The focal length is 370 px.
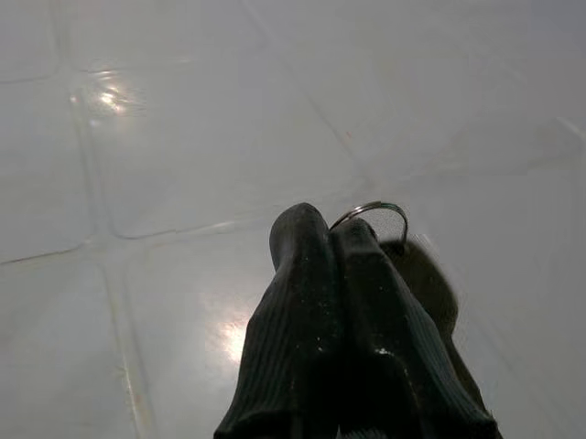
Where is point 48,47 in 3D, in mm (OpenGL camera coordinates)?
(-131, 89, -197)

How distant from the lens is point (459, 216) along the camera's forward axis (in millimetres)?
143

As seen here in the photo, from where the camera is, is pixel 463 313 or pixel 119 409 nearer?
pixel 119 409

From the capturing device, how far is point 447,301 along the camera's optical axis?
12.1cm

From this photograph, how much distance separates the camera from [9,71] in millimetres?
181

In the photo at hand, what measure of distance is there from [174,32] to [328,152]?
0.416ft

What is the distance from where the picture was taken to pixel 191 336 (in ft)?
0.360

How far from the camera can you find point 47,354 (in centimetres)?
10.4

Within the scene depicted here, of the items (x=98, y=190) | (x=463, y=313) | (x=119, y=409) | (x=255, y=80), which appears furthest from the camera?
(x=255, y=80)

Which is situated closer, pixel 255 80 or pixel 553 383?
pixel 553 383

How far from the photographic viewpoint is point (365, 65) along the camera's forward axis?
20.9 centimetres

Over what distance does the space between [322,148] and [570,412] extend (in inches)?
4.86

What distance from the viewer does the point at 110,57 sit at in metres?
0.196

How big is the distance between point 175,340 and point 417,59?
0.201m

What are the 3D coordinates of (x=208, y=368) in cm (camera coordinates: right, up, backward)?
(-2.4, -4.4, -10.5)

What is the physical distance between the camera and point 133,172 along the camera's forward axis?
147 mm

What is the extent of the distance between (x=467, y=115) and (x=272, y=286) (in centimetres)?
16.2

